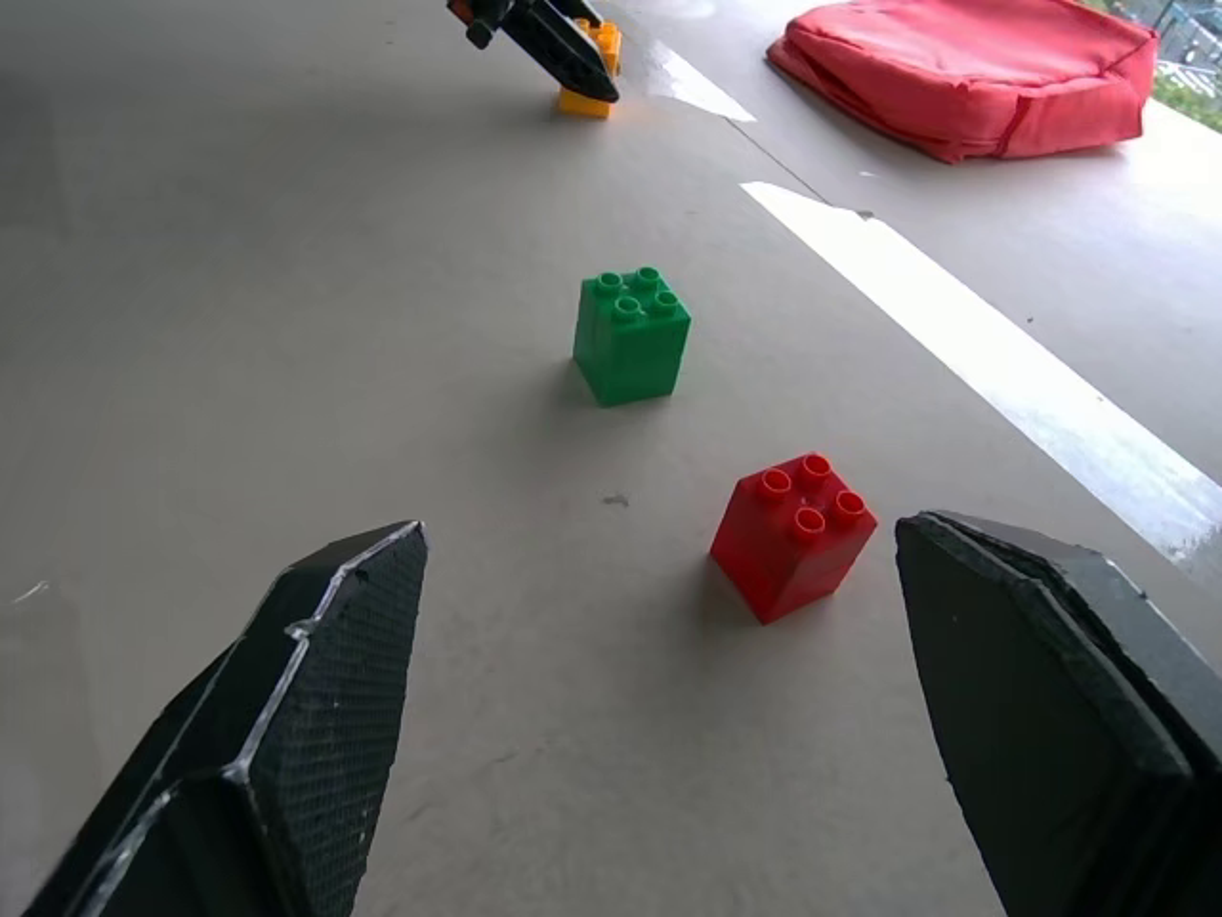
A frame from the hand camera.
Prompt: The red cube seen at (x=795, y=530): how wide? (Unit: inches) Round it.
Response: 2 in

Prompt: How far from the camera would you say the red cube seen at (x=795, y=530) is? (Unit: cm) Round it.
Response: 20 cm

